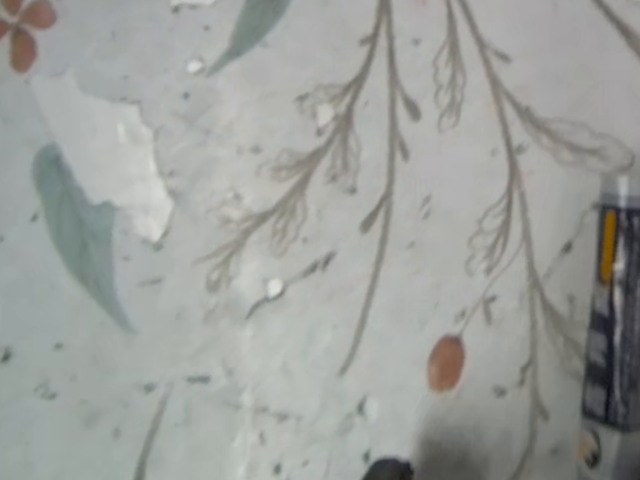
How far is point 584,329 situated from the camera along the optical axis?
97 millimetres

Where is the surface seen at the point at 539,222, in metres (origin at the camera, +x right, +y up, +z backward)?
(0.033, 0.002, -0.098)

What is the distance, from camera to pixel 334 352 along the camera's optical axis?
112 millimetres

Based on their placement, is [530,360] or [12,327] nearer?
[530,360]

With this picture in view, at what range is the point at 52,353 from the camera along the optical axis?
5.10 inches

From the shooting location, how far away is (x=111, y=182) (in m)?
0.124

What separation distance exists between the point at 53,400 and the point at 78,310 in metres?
0.014

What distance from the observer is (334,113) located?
0.359 ft

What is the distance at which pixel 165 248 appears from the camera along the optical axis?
0.399 ft

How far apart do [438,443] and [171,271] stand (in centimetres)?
5.0

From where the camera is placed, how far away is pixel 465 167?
0.102 meters

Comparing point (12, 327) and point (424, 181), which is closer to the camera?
point (424, 181)

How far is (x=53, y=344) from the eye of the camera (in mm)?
129

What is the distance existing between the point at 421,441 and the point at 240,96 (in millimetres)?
59

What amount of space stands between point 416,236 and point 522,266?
0.057ft

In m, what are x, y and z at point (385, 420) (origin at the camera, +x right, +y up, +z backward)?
(0.011, -0.026, -0.109)

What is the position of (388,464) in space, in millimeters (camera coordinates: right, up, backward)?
(10, -28, -97)

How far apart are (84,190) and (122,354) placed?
26 millimetres

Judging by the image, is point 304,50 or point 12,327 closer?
point 304,50

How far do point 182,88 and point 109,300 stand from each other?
0.034 metres

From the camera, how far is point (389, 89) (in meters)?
0.106
